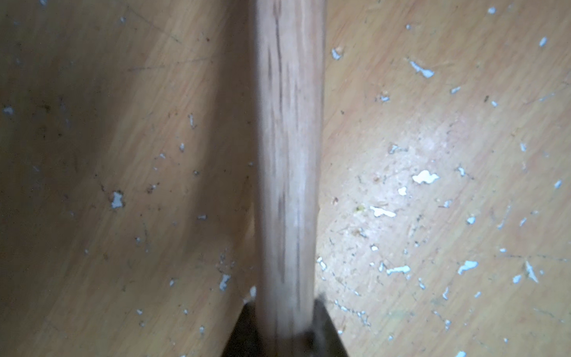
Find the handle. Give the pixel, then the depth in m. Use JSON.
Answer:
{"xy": [288, 131], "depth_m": 0.081}

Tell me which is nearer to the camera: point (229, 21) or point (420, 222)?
point (229, 21)

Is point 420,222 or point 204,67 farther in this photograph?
point 420,222

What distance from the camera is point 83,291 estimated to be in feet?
0.417

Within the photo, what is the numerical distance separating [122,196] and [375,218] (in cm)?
11.9

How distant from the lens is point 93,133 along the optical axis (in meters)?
0.111

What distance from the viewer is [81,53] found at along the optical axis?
10.4cm

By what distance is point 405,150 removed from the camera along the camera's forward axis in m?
0.122

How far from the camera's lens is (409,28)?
0.111 meters

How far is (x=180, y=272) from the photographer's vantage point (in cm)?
12.8

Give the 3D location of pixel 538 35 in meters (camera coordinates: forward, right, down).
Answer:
(0.115, 0.110, -0.059)

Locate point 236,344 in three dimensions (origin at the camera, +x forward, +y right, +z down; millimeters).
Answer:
(73, -13, 42)

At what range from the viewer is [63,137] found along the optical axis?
0.363 ft

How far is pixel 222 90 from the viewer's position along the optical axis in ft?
0.364

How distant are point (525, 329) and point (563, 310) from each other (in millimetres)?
22

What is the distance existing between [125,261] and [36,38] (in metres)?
0.098

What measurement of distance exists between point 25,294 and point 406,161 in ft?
0.633
